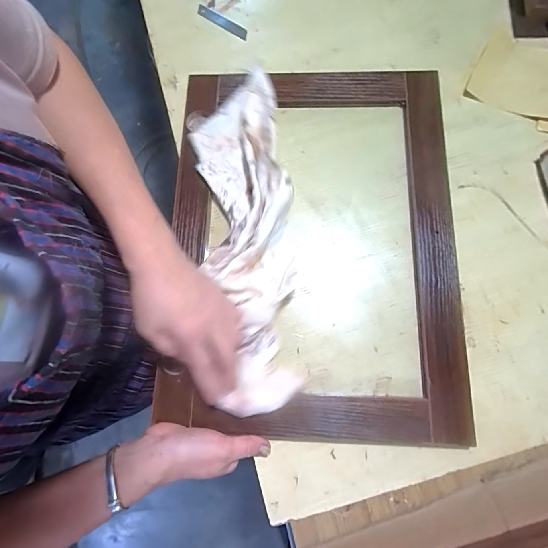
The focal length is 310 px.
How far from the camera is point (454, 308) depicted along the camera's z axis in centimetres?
35.9

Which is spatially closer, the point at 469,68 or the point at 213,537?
the point at 469,68

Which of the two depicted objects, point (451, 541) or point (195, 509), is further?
point (195, 509)

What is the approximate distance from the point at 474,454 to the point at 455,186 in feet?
1.033

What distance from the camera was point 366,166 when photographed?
1.357 feet

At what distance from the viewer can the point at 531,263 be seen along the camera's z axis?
1.230 ft

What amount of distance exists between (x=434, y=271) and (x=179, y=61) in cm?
46.3

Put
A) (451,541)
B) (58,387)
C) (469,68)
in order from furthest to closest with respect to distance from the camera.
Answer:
(469,68)
(451,541)
(58,387)

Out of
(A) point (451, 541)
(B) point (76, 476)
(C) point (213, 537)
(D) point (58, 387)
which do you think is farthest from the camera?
(C) point (213, 537)

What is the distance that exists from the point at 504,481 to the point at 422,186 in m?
0.345

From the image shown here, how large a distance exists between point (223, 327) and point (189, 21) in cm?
49.3

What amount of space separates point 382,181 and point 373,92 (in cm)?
12.7

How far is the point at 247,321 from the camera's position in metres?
0.349

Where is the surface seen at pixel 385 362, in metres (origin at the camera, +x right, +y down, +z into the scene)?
(0.129, 0.102, 0.358)

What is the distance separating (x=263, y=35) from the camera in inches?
18.89

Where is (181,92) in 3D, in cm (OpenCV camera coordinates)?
(-13.4, -26.3, 45.0)

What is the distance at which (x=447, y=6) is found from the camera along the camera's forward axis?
47.0 cm

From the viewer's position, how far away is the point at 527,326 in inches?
14.14

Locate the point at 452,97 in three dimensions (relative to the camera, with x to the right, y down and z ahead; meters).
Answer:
(0.244, -0.241, 0.422)

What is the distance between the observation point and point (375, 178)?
16.13 inches

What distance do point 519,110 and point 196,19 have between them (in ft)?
1.620

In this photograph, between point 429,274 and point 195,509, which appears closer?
point 429,274

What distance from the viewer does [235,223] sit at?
37.1cm
